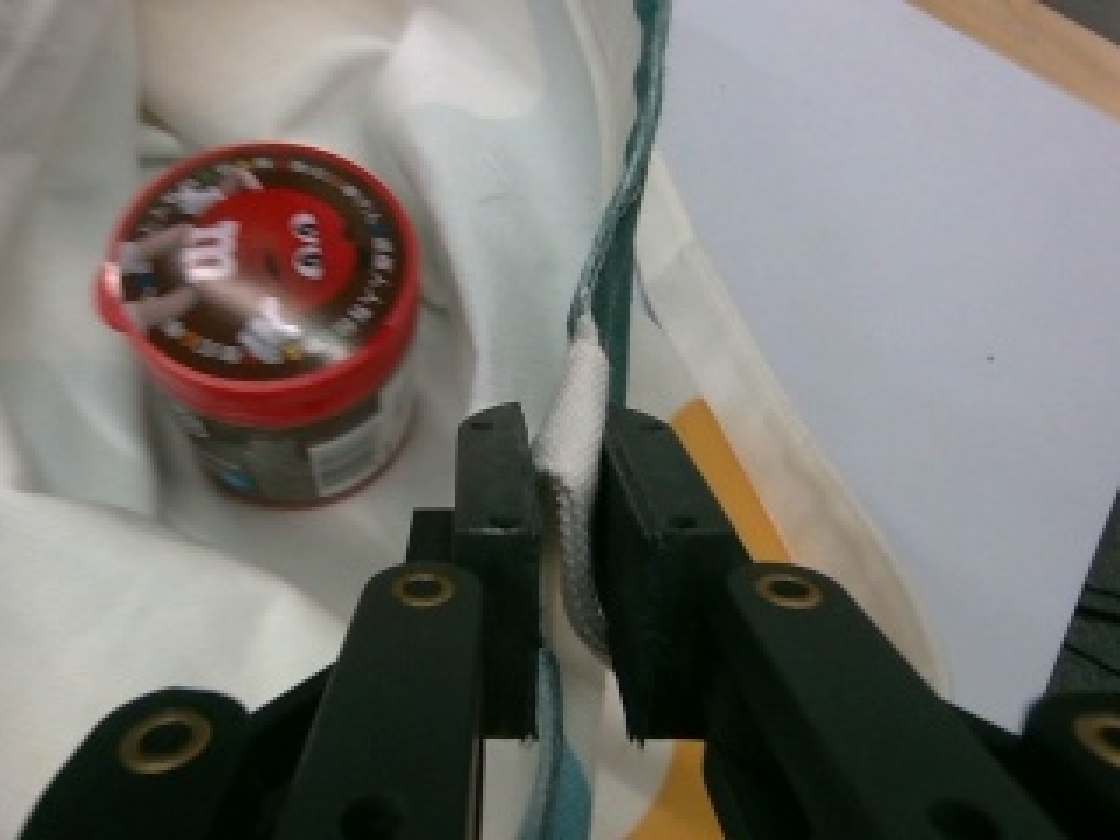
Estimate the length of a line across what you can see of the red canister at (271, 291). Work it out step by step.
Real size ≈ 8.7 cm
Edge pixels: (183, 161), (387, 463)
Apparent size = √((387 − 183)² + (463 − 161)²) = 364 px
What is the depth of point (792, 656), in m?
0.061
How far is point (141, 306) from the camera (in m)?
0.150
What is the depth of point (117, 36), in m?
0.216
